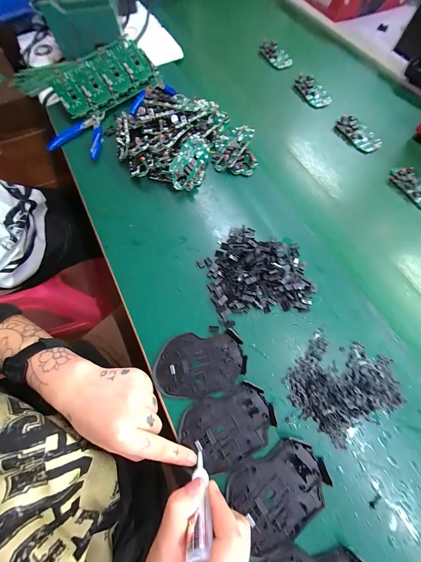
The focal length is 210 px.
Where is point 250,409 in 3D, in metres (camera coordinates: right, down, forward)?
(0.047, 0.151, 0.247)

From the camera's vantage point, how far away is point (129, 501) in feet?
0.930

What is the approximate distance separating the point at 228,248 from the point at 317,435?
0.836 feet

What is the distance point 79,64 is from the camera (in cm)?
44.1

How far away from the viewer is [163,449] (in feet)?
0.697

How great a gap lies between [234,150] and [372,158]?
0.256 metres

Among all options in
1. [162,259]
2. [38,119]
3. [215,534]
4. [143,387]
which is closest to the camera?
[215,534]

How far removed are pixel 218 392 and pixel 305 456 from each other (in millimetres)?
112

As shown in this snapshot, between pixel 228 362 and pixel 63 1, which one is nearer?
pixel 228 362

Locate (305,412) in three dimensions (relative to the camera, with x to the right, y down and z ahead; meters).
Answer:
(0.111, 0.153, 0.245)

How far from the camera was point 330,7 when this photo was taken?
52.2cm

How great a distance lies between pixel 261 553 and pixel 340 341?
9.08 inches

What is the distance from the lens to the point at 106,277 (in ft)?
2.550

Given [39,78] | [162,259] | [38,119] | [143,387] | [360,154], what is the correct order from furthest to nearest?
[38,119]
[39,78]
[360,154]
[162,259]
[143,387]

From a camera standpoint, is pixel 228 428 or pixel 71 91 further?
pixel 71 91

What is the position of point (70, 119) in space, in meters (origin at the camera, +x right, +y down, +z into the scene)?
(-0.280, -0.321, 0.418)

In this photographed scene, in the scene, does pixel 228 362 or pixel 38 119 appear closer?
pixel 228 362

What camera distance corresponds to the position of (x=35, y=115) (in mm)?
630

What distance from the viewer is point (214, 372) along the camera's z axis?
263mm

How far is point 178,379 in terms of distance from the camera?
0.261 m

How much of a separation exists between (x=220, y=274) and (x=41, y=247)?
1.726 ft

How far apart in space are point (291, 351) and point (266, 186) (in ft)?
0.882

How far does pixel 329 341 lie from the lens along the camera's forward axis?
0.889 ft
